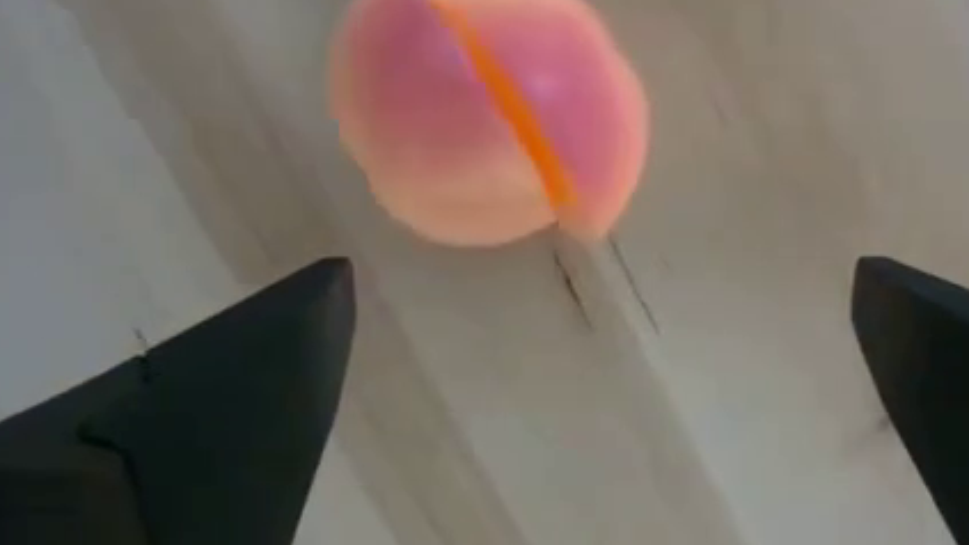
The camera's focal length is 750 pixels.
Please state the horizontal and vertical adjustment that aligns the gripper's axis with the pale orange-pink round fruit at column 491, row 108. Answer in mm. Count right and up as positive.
-21, 23
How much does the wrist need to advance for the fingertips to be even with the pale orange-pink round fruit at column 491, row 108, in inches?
0.6
